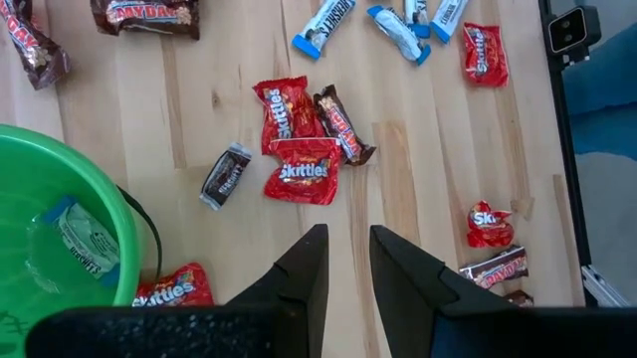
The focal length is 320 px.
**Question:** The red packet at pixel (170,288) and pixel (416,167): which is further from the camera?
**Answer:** pixel (416,167)

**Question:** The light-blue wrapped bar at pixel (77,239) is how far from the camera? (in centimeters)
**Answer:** 28.0

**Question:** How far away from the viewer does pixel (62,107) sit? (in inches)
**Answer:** 12.0

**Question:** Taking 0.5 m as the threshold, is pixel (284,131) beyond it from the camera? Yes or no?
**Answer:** No

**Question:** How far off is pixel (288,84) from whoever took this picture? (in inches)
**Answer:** 13.6

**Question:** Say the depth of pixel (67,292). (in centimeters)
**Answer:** 28.5

